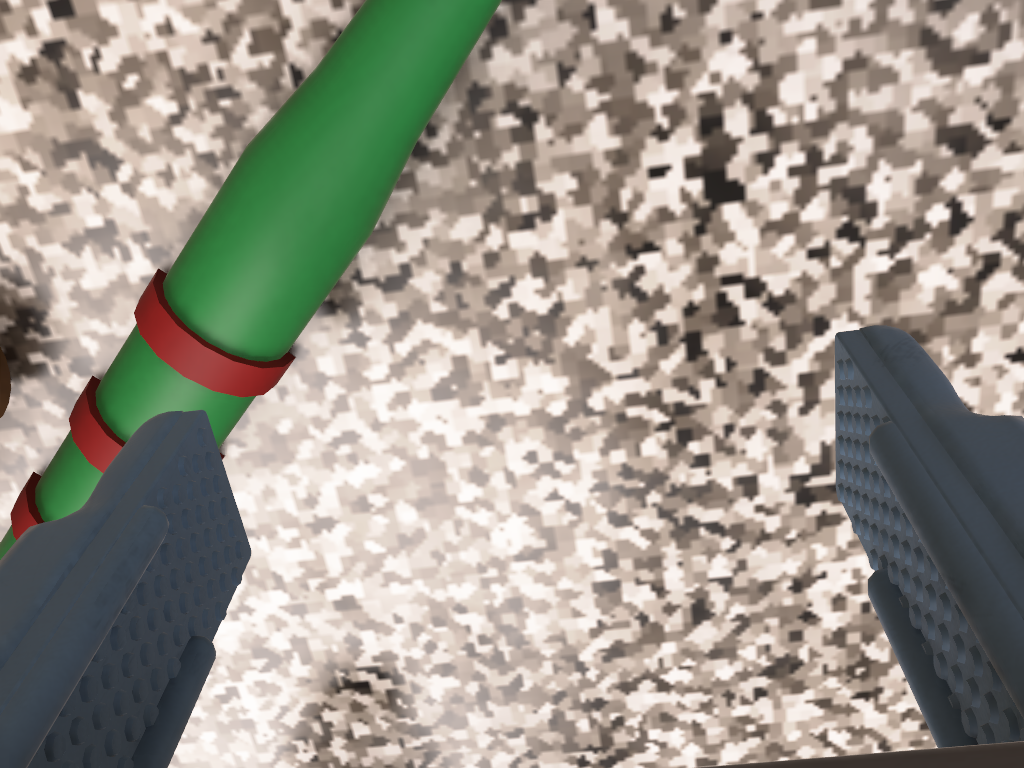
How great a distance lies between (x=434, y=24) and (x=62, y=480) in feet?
0.399

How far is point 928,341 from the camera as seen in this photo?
7.74 inches

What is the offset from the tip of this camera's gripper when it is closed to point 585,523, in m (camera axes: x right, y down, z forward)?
(0.015, 0.021, 0.066)

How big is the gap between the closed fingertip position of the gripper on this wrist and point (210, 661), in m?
0.055

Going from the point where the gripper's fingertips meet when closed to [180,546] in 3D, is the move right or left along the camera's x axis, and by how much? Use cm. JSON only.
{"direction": "left", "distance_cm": 4.8}

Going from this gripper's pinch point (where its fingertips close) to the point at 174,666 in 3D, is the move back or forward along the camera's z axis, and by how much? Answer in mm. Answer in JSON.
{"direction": "back", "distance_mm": 23}

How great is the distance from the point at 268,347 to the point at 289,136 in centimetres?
4.2

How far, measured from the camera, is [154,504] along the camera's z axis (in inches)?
5.16

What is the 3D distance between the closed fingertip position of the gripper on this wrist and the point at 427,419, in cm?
5.9

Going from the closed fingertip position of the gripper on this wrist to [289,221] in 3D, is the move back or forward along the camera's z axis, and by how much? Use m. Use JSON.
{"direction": "forward", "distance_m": 0.022}

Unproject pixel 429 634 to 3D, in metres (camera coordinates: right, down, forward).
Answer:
(-0.020, 0.060, 0.235)

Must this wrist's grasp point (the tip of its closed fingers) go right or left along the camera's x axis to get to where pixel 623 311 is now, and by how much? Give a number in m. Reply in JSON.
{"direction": "right", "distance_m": 0.020}

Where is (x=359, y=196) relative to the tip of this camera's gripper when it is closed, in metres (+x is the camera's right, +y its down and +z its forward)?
(-0.029, -0.044, 0.024)

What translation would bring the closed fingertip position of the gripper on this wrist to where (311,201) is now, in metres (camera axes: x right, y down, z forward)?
(-0.037, -0.043, 0.021)

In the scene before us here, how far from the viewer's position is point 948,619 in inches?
4.15

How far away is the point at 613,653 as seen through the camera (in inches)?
9.27

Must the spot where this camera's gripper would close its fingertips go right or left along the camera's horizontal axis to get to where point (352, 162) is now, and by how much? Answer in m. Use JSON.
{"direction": "left", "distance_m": 0.030}

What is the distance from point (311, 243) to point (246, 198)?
0.045 feet

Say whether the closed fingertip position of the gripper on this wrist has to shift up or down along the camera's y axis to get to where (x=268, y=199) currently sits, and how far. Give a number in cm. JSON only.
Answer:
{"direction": "up", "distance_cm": 4.3}

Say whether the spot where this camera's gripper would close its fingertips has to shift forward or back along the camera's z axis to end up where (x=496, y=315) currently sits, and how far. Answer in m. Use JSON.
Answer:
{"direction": "forward", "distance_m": 0.044}
